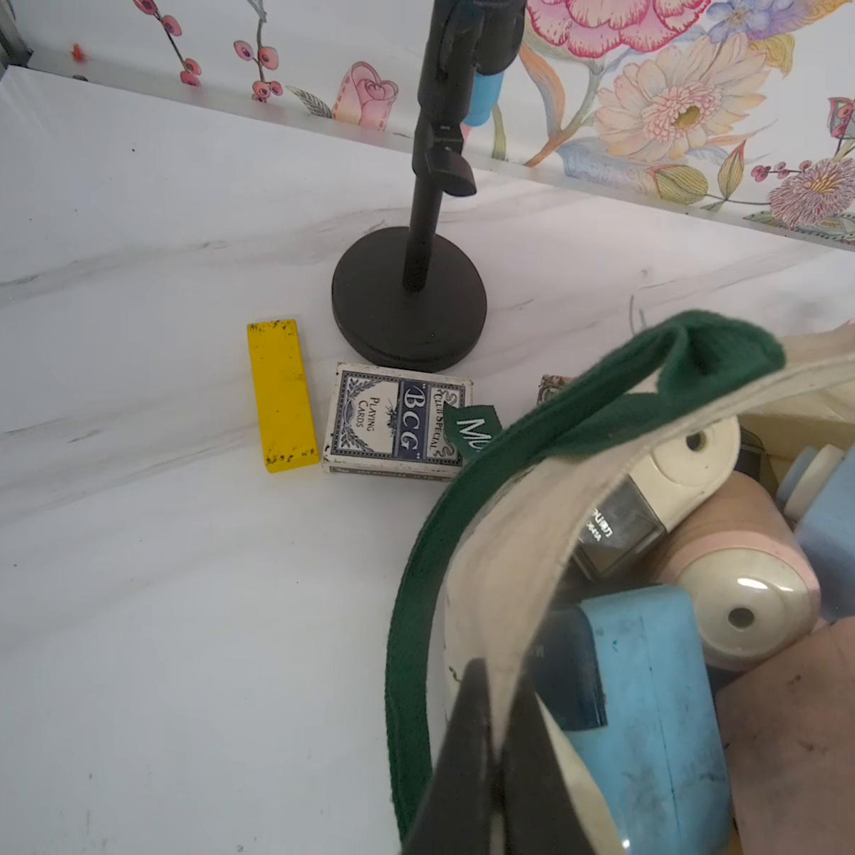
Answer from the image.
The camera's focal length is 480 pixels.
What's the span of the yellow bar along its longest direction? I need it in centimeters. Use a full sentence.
Measured along its longest side, the yellow bar is about 9.3 cm.
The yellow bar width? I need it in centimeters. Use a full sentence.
To fit around the yellow bar, the fingers should spread 3.0 cm.
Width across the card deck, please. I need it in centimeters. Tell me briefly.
The estimated width of the card deck is 7.1 cm.
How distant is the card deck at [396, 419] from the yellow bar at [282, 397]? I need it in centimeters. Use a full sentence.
The vector from the yellow bar to the card deck has a length of 7.0 cm.
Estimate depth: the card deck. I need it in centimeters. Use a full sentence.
Relative to the camera, the card deck sits at a depth of 30.2 cm.
